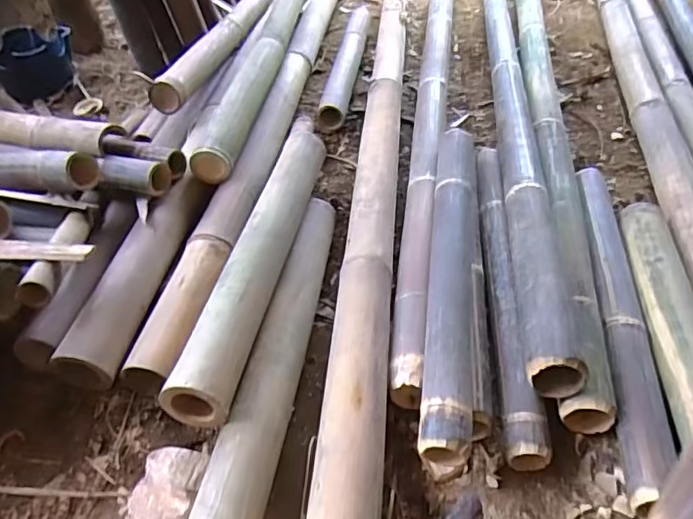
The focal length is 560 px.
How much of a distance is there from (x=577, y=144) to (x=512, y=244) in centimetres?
49.7

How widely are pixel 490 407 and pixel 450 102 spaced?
0.895m

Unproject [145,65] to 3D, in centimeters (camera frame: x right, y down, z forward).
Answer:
(-54.7, -52.8, 151.4)

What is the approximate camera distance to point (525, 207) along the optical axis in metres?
0.900

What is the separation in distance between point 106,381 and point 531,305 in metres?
0.598

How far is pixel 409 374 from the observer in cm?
73.7

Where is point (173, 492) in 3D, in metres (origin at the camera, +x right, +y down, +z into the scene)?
(-0.211, 0.284, 0.677)

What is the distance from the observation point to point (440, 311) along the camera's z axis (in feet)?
2.478

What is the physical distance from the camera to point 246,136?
3.775 feet

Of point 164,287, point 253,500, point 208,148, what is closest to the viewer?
point 253,500

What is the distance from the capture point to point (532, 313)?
0.738m

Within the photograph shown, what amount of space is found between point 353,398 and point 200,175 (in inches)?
21.63

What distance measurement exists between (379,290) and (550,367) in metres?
0.277

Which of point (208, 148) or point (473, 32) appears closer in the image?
point (208, 148)

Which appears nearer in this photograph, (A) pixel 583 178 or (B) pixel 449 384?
(B) pixel 449 384

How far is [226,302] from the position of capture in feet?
2.458

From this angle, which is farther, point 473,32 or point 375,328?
point 473,32

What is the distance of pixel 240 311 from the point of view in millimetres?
751

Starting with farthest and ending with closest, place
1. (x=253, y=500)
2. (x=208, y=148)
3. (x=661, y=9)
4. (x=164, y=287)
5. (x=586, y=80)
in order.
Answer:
(x=661, y=9), (x=586, y=80), (x=208, y=148), (x=164, y=287), (x=253, y=500)

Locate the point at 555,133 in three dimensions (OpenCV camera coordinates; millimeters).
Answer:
(428, -258, 1137)

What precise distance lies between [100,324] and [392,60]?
3.248 ft

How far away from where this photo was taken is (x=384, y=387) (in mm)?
729

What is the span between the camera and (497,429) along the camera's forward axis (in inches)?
28.16
